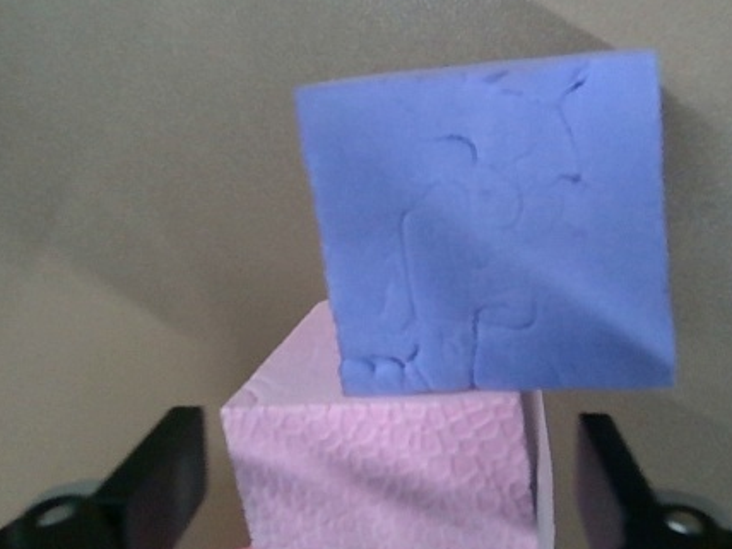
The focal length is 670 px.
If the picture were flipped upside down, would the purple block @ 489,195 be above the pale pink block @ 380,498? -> no
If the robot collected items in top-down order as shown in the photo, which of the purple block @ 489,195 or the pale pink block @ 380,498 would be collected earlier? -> the purple block
